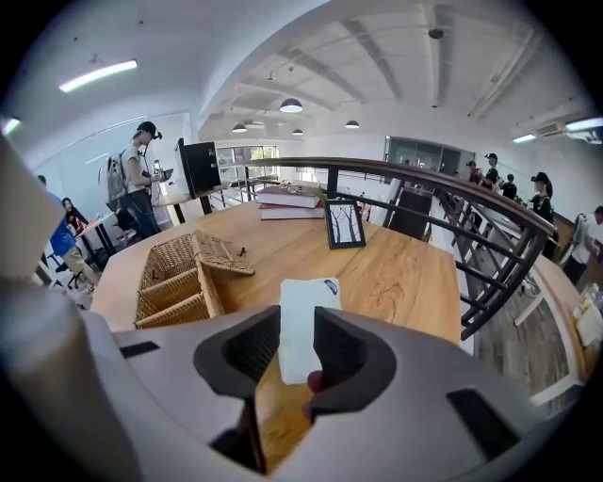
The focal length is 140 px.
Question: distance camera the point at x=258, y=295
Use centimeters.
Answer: 27.7 centimeters

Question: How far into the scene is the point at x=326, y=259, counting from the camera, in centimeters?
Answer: 37.2 centimeters

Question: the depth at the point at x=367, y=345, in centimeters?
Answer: 5.2 centimeters

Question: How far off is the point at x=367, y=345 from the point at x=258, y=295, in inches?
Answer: 10.3 inches

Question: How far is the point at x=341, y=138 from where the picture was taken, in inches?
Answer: 186.9 inches

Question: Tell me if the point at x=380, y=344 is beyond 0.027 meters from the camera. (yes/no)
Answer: yes

